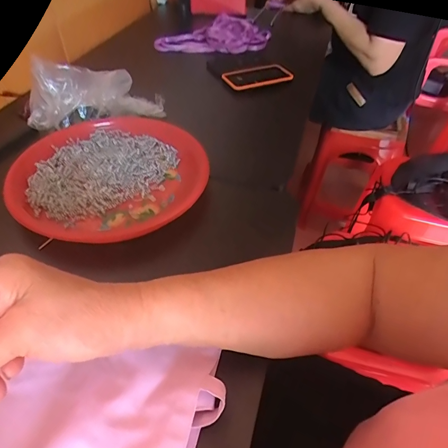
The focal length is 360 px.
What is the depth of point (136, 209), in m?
0.456
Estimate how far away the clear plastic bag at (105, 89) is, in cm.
53.7
